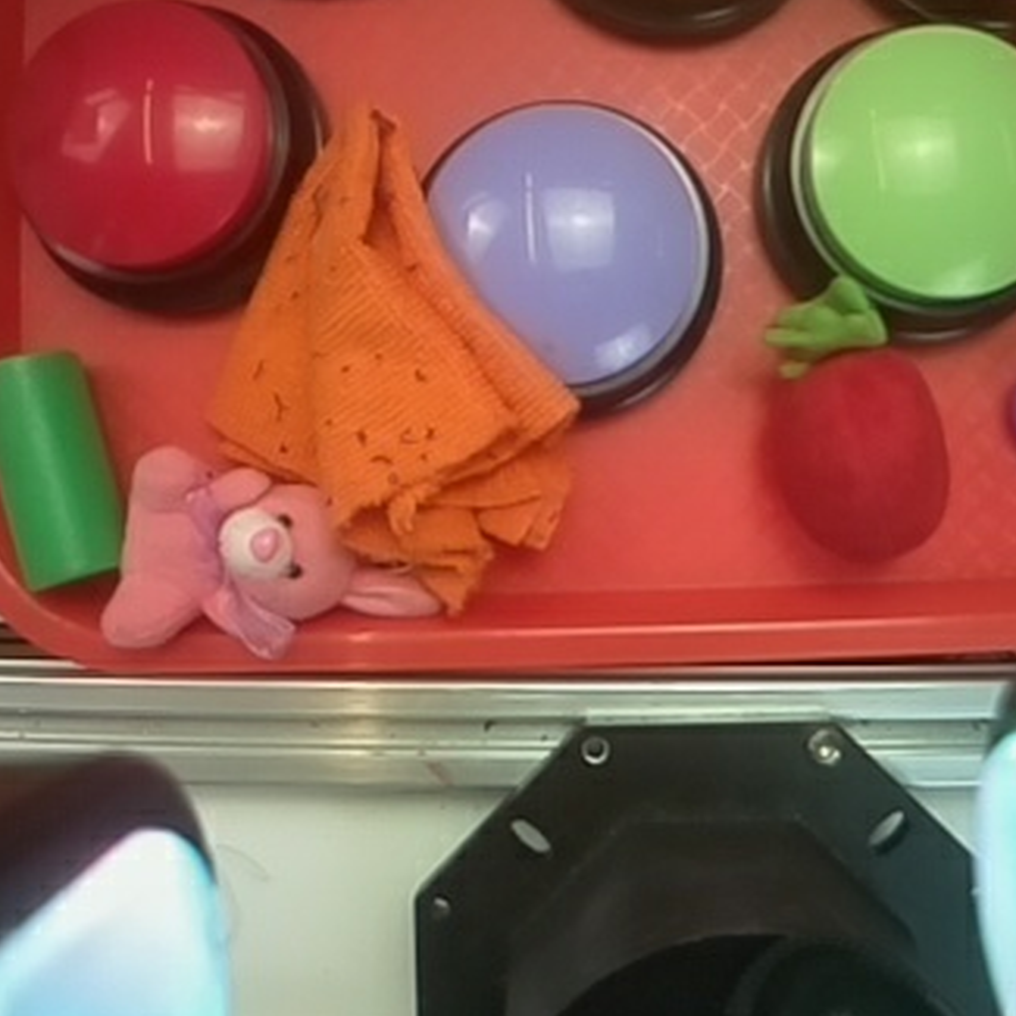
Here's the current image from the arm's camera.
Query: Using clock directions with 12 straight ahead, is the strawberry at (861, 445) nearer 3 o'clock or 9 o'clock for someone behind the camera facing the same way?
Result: 3 o'clock
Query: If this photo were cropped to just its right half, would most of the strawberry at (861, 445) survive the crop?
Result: yes
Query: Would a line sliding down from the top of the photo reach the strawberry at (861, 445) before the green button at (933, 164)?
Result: no
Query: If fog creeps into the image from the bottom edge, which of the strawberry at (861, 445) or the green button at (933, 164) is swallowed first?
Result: the strawberry
